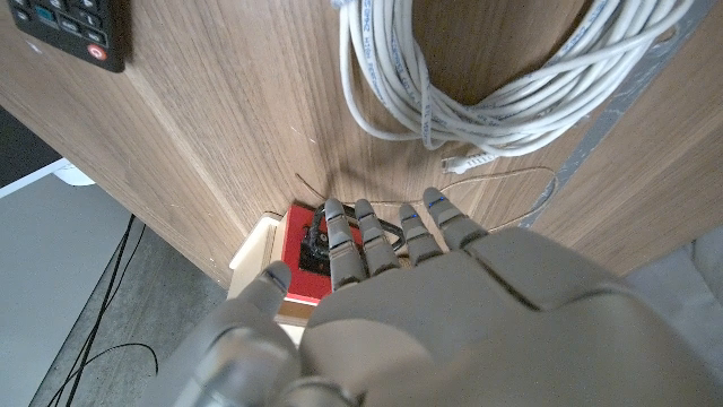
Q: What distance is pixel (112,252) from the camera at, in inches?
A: 42.0 inches
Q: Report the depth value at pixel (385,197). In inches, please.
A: 10.9 inches
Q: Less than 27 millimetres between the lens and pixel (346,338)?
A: Nope
